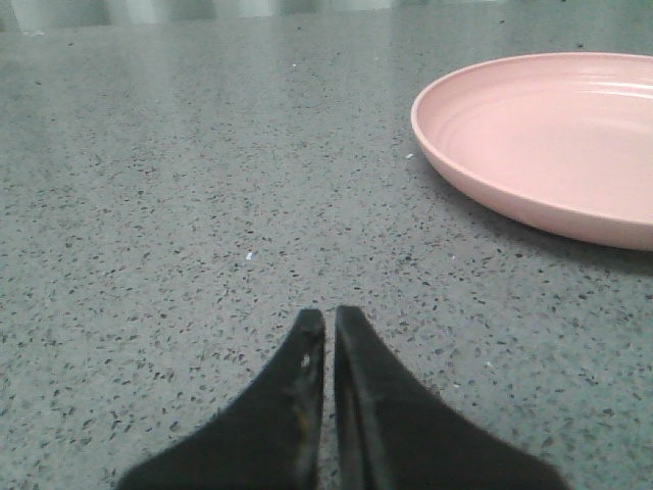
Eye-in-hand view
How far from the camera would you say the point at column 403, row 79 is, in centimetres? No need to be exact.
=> 40
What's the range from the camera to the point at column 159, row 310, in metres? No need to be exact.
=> 0.19
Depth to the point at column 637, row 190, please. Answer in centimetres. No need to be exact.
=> 24
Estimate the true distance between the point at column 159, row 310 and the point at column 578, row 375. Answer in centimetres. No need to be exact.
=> 15
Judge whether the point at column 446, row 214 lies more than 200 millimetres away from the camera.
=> Yes.
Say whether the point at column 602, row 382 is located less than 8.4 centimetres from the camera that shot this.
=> No.
